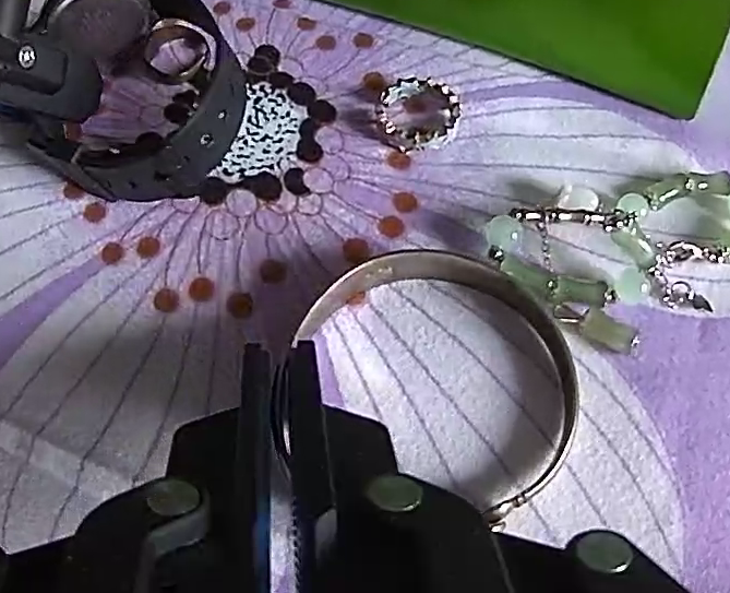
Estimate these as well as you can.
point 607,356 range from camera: 13.6 cm.
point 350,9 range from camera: 19.2 cm.
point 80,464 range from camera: 12.5 cm.
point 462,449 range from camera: 12.8 cm.
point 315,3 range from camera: 19.2 cm.
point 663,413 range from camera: 12.9 cm.
